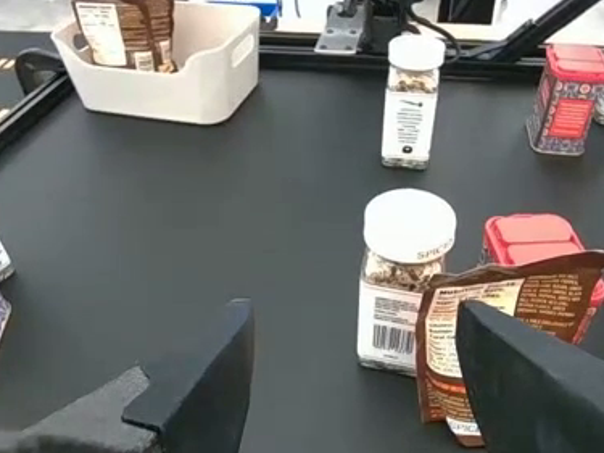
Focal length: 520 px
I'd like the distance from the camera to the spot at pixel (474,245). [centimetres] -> 39.7
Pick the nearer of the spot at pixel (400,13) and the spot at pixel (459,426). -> spot at pixel (459,426)
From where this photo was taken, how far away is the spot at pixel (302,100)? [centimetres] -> 58.6
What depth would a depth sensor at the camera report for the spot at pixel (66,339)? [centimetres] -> 34.1
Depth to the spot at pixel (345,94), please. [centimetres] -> 59.6
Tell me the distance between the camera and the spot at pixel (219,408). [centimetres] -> 8.0
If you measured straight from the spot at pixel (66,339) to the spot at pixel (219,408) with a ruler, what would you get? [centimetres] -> 30.0
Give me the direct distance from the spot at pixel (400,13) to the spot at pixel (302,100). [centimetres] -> 16.0
